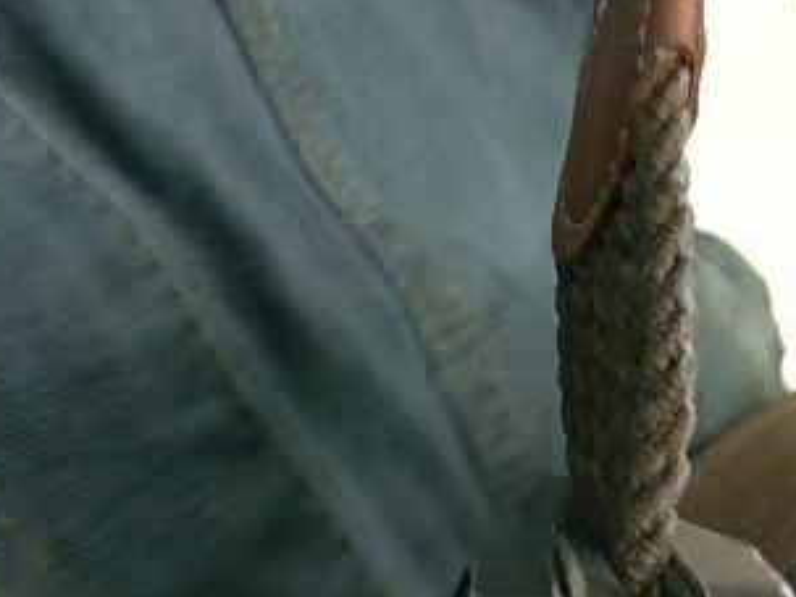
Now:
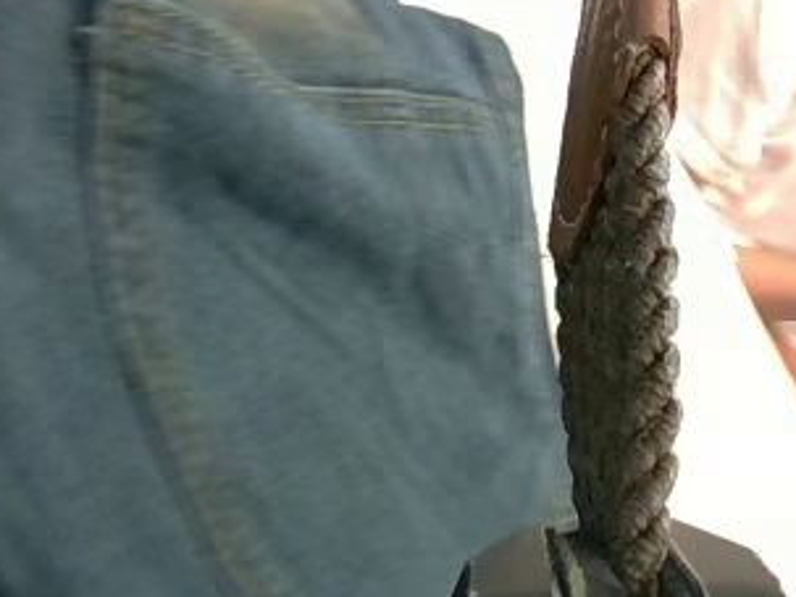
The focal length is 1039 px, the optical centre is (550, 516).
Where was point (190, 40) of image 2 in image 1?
out of view
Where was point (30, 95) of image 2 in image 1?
out of view
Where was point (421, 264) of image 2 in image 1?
out of view
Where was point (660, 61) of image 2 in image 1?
on the gripper
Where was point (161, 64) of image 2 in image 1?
out of view
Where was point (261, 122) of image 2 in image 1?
out of view
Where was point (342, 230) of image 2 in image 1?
out of view
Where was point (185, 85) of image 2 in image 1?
out of view
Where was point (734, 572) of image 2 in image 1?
on the gripper
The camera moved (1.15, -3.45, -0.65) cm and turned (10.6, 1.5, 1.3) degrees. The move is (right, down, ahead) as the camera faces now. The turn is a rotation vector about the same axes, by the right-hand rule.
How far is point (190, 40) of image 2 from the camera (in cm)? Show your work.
In image 1: out of view, so can't triangulate
Depth ≈ 20.7 cm
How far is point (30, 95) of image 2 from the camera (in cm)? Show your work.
In image 1: out of view, so can't triangulate
Depth ≈ 17.8 cm
